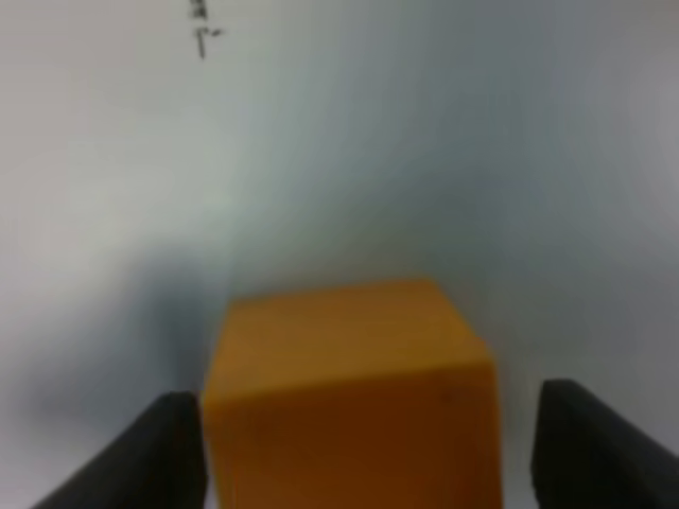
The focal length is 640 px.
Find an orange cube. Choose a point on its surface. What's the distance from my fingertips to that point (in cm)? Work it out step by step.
Where the fingertips would meet: pixel (355, 416), depth ≈ 12.0 cm
Orange cube: pixel (350, 391), depth ≈ 9.1 cm
Ahead = object depth − fingertip depth = 9.1 − 12.0 = -2.9 cm
Right of the fingertips ≈ -0.1 cm
Down from the fingertips ≈ -1.1 cm
Straight-line distance = √(ahead² + right² + down²) = √((-2.9)² + (-0.1)² + (-1.1)²) = 3.1 cm
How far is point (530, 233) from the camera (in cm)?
12.9
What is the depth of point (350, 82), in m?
0.121
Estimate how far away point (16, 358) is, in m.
0.125
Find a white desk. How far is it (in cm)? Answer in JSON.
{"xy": [446, 150], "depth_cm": 12.5}
